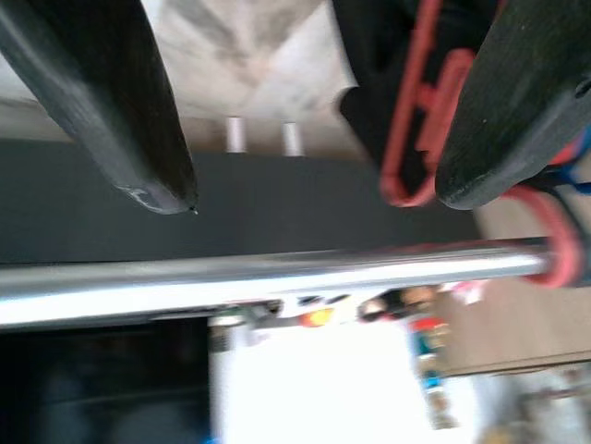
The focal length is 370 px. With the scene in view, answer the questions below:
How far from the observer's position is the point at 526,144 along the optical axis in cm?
6.8

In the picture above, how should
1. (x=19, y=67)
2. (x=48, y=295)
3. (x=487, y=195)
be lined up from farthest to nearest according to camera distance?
1. (x=48, y=295)
2. (x=487, y=195)
3. (x=19, y=67)

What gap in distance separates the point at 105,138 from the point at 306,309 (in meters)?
1.036

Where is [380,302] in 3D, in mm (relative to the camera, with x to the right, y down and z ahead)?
(265, 236, 1125)

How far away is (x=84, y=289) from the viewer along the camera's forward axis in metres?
0.121

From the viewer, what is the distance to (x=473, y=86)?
0.082 m

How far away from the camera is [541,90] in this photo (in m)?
0.063

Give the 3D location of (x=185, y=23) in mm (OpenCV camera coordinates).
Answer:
(-267, -493, 895)

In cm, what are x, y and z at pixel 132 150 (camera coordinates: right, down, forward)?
(-2.9, -1.3, 6.6)

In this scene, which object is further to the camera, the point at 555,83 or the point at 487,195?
the point at 487,195

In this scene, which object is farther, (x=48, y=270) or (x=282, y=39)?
(x=282, y=39)

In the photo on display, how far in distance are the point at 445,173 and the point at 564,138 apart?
32 mm

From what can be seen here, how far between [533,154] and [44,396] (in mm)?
1087

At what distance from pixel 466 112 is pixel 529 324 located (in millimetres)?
1069

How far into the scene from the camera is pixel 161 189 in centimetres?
7.9

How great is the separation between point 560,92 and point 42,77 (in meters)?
0.083

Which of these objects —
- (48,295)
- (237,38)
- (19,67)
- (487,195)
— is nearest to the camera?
(19,67)

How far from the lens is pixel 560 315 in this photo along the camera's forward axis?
34.93 inches

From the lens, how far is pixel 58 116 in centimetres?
6.1

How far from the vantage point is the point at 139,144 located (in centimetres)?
6.6

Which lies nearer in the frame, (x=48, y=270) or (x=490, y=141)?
(x=490, y=141)

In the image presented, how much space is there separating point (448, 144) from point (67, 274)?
0.124m

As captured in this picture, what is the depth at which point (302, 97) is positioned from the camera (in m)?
1.139
